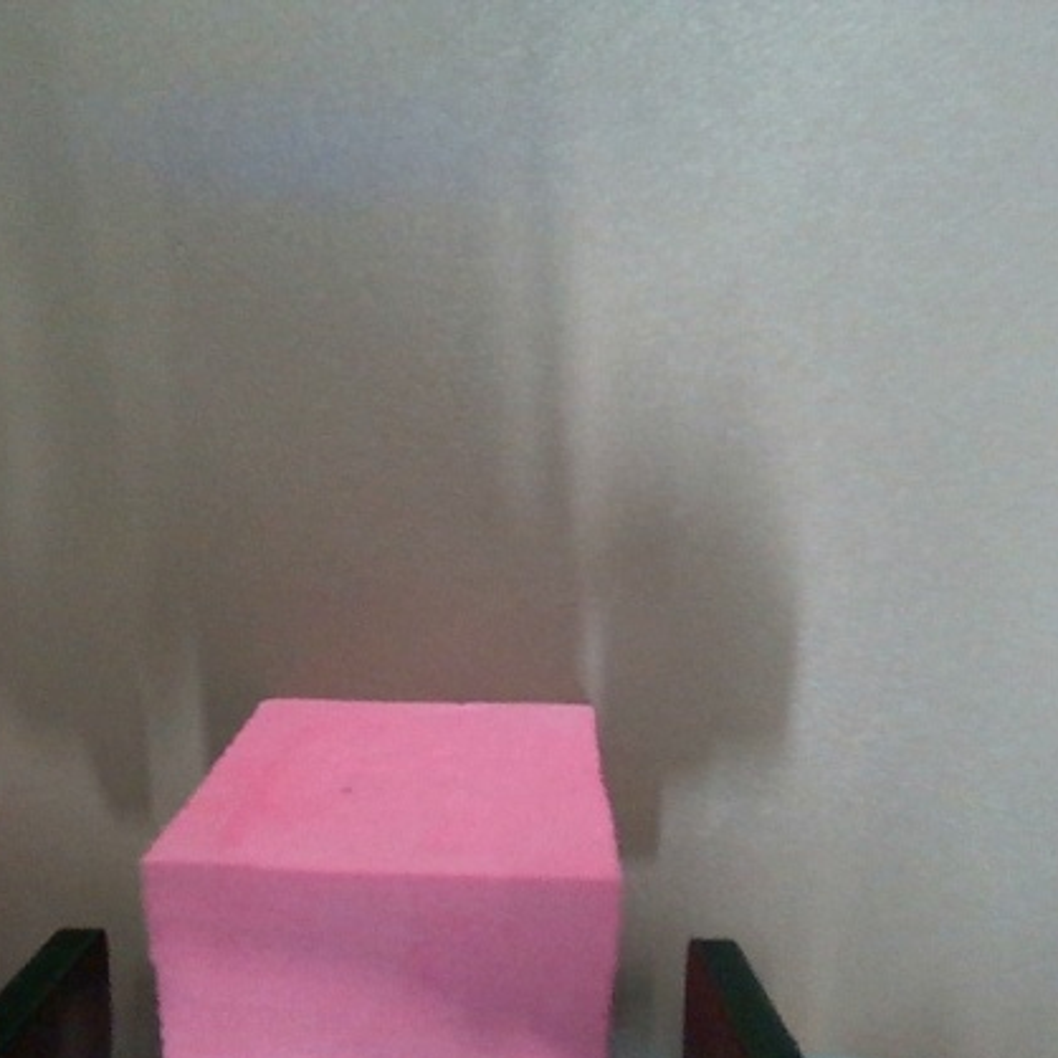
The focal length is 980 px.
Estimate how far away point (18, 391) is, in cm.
16.9
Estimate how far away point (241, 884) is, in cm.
11.9
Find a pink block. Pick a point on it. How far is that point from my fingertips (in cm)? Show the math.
Where the fingertips would meet: pixel (399, 988), depth: about 16.4 cm
Pink block: pixel (383, 887), depth: about 11.8 cm
Forward = object depth - fingertip depth = 11.8 - 16.4 = -4.6 cm
Right of the fingertips: about 0.1 cm
Down from the fingertips: about -3.0 cm
Distance = sqrt(forward^2 + right^2 + down^2) = sqrt((-4.6)^2 + 0.1^2 + (-3.0)^2) = 5.5 cm
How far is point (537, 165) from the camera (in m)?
0.153
